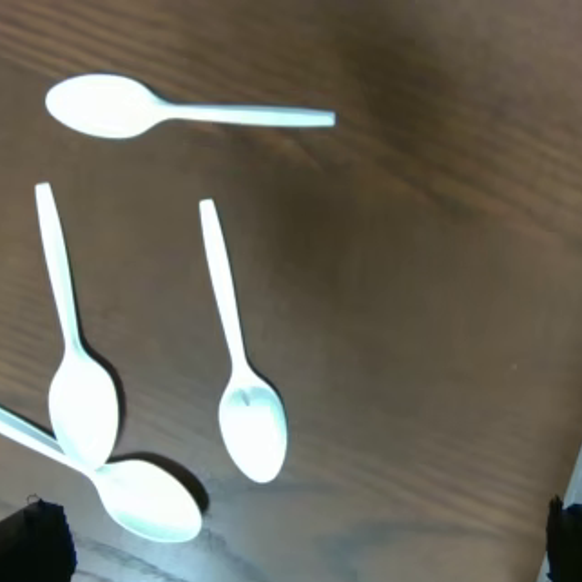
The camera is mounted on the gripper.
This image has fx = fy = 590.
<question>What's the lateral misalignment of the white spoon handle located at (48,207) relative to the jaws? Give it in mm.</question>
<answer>152 mm to the left</answer>
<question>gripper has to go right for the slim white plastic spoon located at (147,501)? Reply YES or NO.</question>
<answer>NO</answer>
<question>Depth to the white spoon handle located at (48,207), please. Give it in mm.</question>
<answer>346 mm</answer>
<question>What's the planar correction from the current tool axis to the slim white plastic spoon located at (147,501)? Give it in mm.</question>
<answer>88 mm to the left, 162 mm down</answer>
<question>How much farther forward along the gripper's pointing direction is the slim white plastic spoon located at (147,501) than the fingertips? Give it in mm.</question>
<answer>183 mm</answer>
